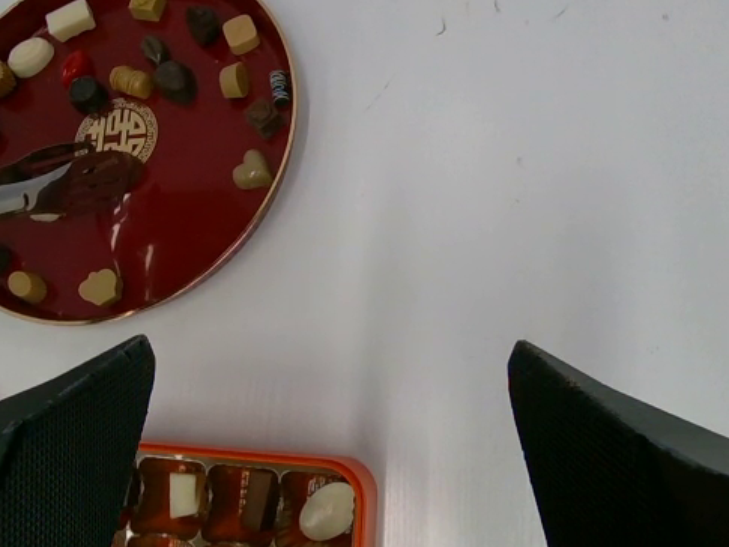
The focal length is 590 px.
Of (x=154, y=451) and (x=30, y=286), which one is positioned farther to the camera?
(x=30, y=286)

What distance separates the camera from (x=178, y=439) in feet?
1.254

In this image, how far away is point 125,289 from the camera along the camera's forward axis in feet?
1.348

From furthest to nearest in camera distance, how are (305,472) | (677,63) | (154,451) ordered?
1. (677,63)
2. (305,472)
3. (154,451)

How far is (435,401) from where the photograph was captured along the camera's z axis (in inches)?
14.44

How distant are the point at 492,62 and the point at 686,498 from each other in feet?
1.290

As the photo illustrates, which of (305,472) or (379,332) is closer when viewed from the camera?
(305,472)

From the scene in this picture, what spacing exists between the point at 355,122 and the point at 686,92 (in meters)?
0.221

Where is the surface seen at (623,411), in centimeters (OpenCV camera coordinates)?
(4.3, 2.3, 10.0)

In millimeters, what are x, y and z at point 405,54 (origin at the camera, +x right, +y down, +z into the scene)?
(29, -160, 434)

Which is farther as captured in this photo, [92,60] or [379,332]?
[92,60]

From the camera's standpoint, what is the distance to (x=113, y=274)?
1.312 ft

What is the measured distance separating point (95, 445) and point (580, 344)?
1.024 feet

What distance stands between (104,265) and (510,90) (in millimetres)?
315

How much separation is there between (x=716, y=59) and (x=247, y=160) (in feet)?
1.059

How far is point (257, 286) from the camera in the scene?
403 millimetres

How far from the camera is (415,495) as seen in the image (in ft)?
1.161

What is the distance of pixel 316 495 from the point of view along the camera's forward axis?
1.125ft

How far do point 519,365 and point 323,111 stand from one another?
32.7 centimetres

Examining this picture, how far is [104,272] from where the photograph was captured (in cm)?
40.1

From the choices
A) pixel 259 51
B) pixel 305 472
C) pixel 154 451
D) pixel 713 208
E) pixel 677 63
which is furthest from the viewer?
pixel 259 51

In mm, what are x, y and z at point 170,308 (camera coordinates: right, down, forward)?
(-136, 25, 407)

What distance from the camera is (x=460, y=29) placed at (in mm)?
433
